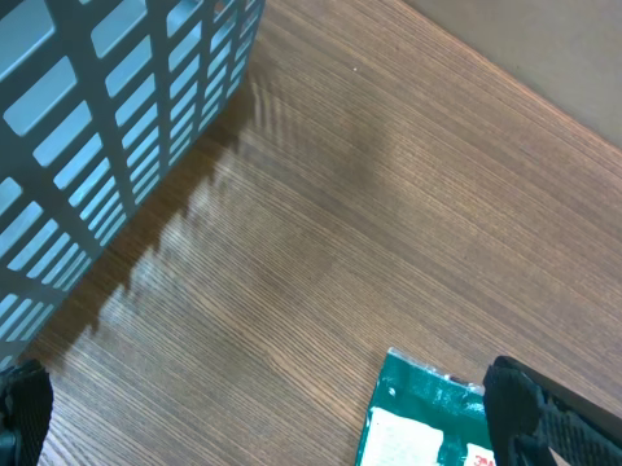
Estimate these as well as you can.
ok so the surface at [197, 78] and the surface at [565, 420], which one is further away from the camera in this shot
1. the surface at [565, 420] 2. the surface at [197, 78]
2
What's the length of the vector from the surface at [565, 420] to the surface at [385, 143]?
1. 34.8 cm 2. 13.5 cm 3. 21.7 cm 4. 8.4 cm
1
Let me know the depth of the surface at [582, 310].
1. 27.4 cm 2. 39.0 cm
2
What's the depth of the surface at [385, 143] in this frame?
1. 40.1 cm 2. 8.6 cm 3. 18.5 cm 4. 86.6 cm
1
What depth would a depth sensor at the camera report for the surface at [561, 374]?
1. 36.6 cm 2. 17.1 cm
1
the depth at the surface at [322, 281]?
1. 34.4 cm 2. 63.2 cm
1
Distance of the surface at [394, 298] from the lens?
1. 125.1 cm 2. 66.5 cm 3. 35.4 cm
3
